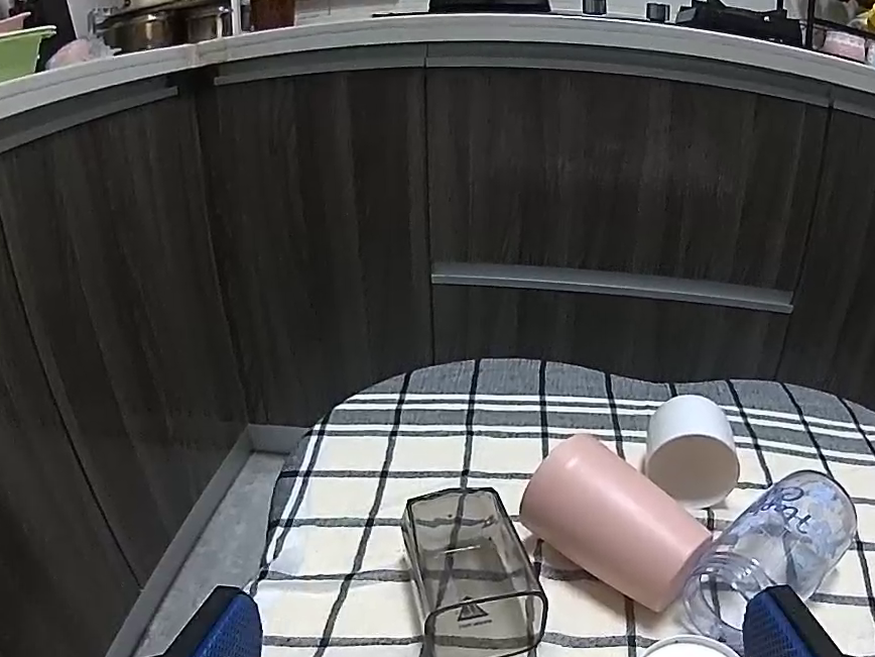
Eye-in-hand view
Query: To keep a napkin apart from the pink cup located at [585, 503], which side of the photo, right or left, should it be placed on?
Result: left
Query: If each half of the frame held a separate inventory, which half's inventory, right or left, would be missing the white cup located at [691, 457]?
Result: left
